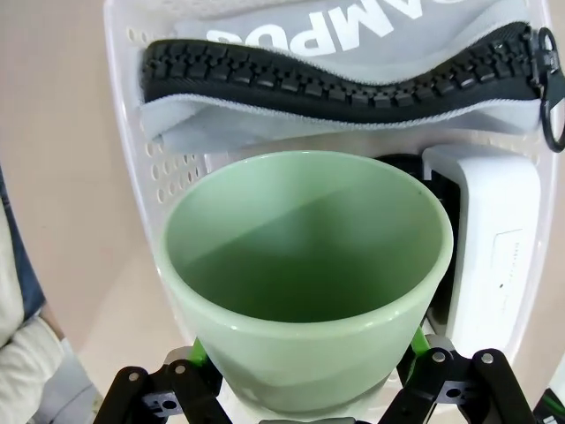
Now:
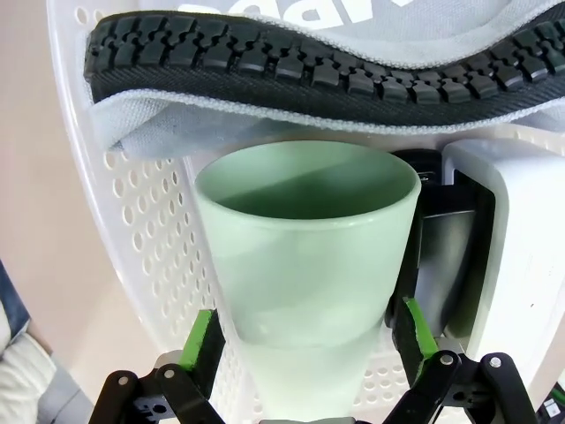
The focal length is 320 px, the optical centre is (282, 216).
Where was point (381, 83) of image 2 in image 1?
[351, 95]
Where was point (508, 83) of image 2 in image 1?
[443, 91]
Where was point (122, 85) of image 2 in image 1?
[173, 89]
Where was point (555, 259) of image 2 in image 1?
[518, 244]
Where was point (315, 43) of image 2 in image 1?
[309, 68]
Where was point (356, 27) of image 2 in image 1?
[345, 54]
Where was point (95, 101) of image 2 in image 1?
[146, 101]
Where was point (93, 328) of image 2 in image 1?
[108, 311]
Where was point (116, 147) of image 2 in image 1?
[157, 138]
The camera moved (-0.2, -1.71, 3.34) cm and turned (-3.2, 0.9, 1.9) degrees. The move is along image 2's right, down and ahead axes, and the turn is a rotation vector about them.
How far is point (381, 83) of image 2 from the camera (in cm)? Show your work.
In image 1: (351, 95)
Lens distortion: too large to triangulate
Depth by eye ≈ 6.5 cm
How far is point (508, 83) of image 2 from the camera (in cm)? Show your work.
In image 1: (443, 91)
Lens distortion: too large to triangulate
Depth by eye ≈ 5.7 cm
